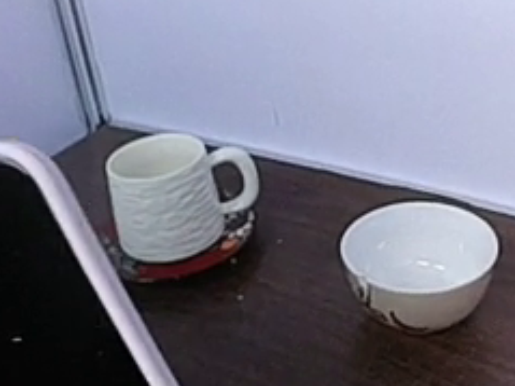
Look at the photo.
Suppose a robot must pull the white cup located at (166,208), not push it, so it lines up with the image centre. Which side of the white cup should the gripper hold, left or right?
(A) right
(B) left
(A)
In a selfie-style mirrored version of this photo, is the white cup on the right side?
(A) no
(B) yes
(B)
